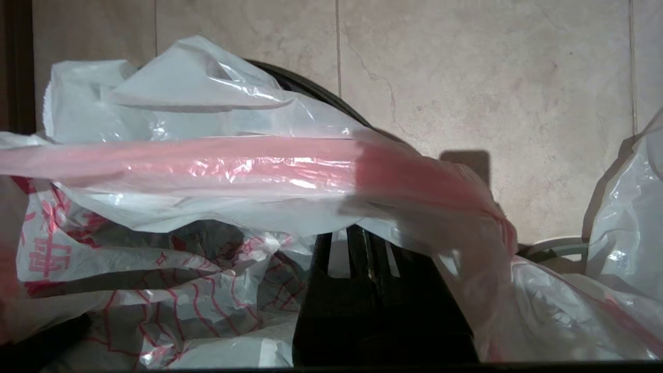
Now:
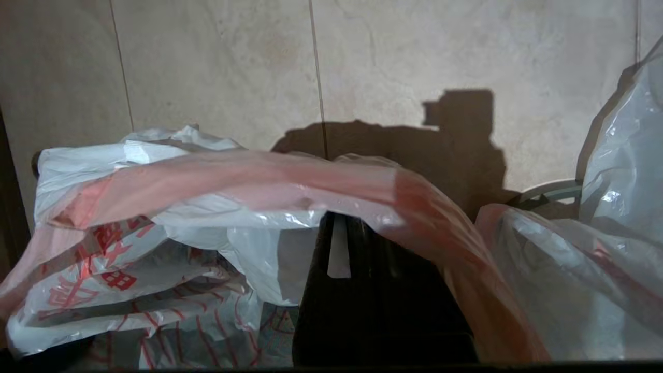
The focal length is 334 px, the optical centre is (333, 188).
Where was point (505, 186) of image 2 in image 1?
[515, 241]
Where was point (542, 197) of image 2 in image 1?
[550, 250]
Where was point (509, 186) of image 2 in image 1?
[519, 240]
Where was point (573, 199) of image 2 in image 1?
[579, 256]
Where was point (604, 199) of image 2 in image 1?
[610, 257]
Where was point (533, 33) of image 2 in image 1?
[540, 104]
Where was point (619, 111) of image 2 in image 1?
[621, 177]
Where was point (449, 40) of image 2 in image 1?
[464, 104]
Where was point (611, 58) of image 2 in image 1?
[611, 130]
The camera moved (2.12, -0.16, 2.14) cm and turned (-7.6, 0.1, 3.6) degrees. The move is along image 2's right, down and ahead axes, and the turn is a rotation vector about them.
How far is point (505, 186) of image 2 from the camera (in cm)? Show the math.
Same point in image 1: (515, 241)
Lens distortion: small
Corrected for the turn = (515, 241) rotated by (7.6, -0.1, -3.6) degrees = (514, 185)
Shift in x = 514 − 505 = 9 px, too small to triangulate
Depth ≈ 35.0 cm
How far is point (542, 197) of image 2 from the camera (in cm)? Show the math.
Same point in image 1: (550, 250)
Lens distortion: small
Corrected for the turn = (550, 250) rotated by (7.6, -0.1, -3.6) degrees = (548, 192)
Shift in x = 548 − 542 = 6 px, too small to triangulate
Depth ≈ 33.7 cm
